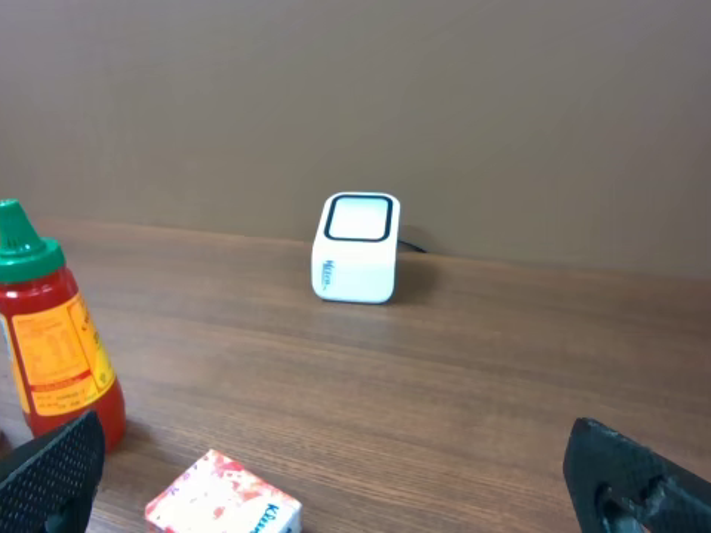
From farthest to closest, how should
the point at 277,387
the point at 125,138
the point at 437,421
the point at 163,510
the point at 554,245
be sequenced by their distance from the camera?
the point at 125,138, the point at 554,245, the point at 277,387, the point at 437,421, the point at 163,510

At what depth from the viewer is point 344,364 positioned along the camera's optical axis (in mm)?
428

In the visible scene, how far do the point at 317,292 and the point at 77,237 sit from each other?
1.434 feet

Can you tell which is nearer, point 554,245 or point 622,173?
point 622,173

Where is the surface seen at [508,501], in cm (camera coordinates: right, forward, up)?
(9.5, 30.2, -14.6)

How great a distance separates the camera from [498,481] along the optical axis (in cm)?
31.6

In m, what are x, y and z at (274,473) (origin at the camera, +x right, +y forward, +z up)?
(-0.054, 0.320, -0.139)

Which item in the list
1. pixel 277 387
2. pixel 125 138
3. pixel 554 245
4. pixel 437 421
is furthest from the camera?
pixel 125 138

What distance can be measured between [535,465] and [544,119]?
0.377 m

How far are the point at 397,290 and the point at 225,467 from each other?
1.011ft

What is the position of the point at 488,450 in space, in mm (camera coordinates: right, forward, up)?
(92, 340, -129)

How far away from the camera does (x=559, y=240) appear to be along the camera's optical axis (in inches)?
23.45

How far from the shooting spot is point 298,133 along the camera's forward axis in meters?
0.625

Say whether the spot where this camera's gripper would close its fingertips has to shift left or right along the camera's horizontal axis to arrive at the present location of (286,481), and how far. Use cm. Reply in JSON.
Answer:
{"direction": "left", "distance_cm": 4.1}

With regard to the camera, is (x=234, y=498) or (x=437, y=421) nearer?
(x=234, y=498)

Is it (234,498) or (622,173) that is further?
(622,173)

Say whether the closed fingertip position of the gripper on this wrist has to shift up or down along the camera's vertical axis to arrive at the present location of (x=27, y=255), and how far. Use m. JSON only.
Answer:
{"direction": "up", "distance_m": 0.041}

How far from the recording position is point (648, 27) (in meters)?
0.481

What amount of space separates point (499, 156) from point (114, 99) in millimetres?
540

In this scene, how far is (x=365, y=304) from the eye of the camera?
527 millimetres

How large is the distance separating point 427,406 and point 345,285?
0.588ft

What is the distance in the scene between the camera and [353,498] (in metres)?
0.303

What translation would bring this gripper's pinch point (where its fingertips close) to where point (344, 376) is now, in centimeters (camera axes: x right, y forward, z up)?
(-0.5, 32.0, -6.0)

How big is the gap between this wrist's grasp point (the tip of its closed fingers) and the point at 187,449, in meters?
0.286

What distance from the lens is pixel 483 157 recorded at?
57.7 centimetres

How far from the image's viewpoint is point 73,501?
82mm

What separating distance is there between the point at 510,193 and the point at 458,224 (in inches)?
2.89
